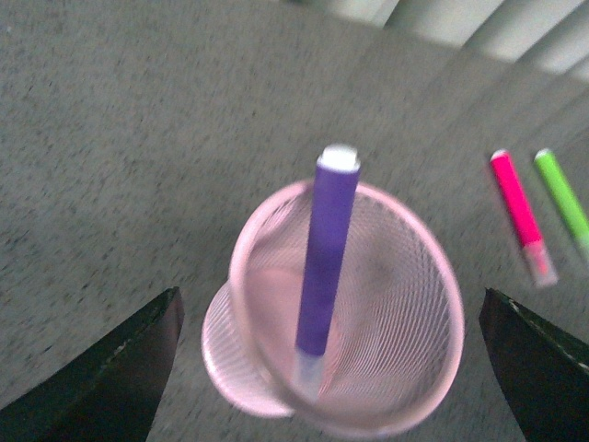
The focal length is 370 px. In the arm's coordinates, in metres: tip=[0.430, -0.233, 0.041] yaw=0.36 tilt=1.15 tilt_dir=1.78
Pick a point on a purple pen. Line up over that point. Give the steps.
Purple pen: at (329, 258)
Spot straight below the gripper: (242, 377)
Gap right in the image ~ 0.011 m
Gap up in the image ~ 0.026 m
Image right, in the arm's axes = (cos(yaw), sin(yaw)) = (cos(0.36), sin(0.36)) = (0.936, 0.352)
Image up, in the arm's axes = (-sin(yaw), cos(yaw)) = (-0.352, 0.936)
Move = gap right * image right + gap up * image up = 0.011 * (0.936, 0.352) + 0.026 * (-0.352, 0.936) = (0.001, 0.028) m
Target = tip + move = (0.430, -0.233) + (0.001, 0.028) = (0.431, -0.205) m
Distance to move = sqrt(0.001**2 + 0.028**2) = 0.028 m
Already lined up (within 0.02 m)? 0.028 >= 0.02, so no
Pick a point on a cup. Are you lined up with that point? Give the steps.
Cup: at (405, 275)
Spot straight below the gripper: (242, 377)
Gap right in the image ~ 0.050 m
Gap up in the image ~ 0.030 m
Image right, in the arm's axes = (cos(yaw), sin(yaw)) = (cos(0.36), sin(0.36)) = (0.936, 0.352)
Image up, in the arm's axes = (-sin(yaw), cos(yaw)) = (-0.352, 0.936)
Move = gap right * image right + gap up * image up = 0.050 * (0.936, 0.352) + 0.030 * (-0.352, 0.936) = (0.036, 0.046) m
Target = tip + move = (0.430, -0.233) + (0.036, 0.046) = (0.466, -0.187) m
Distance to move = sqrt(0.036**2 + 0.046**2) = 0.058 m
Lined up (within 0.02 m)? 0.058 >= 0.02, so no
